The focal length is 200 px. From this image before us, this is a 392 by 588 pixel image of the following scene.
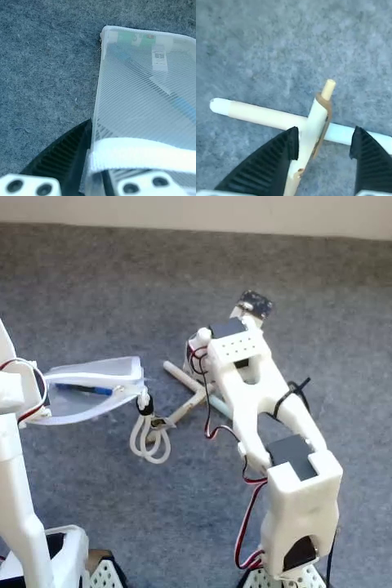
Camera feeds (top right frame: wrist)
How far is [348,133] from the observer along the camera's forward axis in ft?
0.441

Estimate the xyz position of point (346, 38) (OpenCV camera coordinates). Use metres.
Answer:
(0.032, -0.037, 0.124)

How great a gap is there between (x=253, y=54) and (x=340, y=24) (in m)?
0.061

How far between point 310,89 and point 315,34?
36mm

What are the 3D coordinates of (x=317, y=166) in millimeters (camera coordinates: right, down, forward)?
(18, 53, 157)

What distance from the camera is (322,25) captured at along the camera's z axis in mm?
126

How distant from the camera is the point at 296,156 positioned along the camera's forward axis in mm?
127

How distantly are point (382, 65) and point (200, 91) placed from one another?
0.431 ft

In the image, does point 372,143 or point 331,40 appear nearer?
point 372,143

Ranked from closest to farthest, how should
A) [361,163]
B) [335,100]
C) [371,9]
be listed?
[361,163] < [371,9] < [335,100]

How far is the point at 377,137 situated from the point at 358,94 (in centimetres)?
3.1

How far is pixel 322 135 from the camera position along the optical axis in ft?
0.426

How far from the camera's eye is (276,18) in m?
0.131

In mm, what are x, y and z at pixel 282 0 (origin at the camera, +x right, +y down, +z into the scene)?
(-7, -60, 127)

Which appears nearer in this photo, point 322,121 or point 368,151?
point 368,151

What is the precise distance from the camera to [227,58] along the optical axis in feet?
0.485

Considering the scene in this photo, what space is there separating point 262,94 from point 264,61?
0.92 inches

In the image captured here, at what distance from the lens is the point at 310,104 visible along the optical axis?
0.143m

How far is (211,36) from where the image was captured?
0.146m

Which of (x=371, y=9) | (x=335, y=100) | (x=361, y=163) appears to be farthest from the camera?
(x=335, y=100)

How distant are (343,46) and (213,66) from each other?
0.092 meters

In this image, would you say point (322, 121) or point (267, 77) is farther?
point (267, 77)

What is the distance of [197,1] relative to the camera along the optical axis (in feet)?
0.463
